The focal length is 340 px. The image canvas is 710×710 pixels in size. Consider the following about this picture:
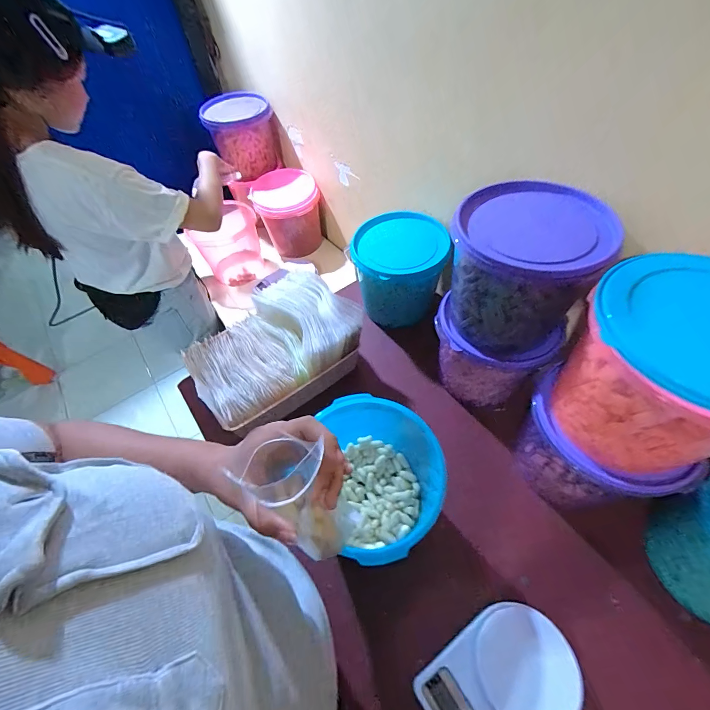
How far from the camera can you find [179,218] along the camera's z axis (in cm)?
73.5

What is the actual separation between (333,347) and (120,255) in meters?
0.54

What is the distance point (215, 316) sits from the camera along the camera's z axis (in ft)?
3.44

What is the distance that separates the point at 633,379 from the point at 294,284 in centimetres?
59.7

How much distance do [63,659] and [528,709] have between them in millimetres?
533

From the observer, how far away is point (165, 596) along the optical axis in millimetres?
190

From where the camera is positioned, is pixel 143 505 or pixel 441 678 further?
pixel 441 678

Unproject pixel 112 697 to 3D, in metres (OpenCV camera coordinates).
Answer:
(-0.106, 0.150, 0.149)

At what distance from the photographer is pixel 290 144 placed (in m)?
1.09

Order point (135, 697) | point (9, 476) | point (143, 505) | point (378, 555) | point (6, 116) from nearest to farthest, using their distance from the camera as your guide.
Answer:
point (135, 697) < point (9, 476) < point (143, 505) < point (378, 555) < point (6, 116)

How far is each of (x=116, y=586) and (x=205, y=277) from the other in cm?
109.2

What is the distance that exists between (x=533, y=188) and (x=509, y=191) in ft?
0.11

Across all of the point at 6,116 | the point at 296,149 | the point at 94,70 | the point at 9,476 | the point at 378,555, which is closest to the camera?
the point at 9,476

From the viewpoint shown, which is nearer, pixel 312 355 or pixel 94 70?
pixel 312 355

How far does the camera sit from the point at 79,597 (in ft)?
0.55

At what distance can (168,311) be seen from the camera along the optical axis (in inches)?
36.82

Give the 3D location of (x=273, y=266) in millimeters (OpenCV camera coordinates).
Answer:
(-277, -301, 1166)

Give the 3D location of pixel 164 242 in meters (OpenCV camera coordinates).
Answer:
(-0.419, -0.248, 0.753)

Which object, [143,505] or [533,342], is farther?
[533,342]

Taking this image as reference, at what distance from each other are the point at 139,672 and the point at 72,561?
0.06 m

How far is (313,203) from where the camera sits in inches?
40.66

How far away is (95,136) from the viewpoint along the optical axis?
923mm

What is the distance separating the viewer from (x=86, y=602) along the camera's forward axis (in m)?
0.17
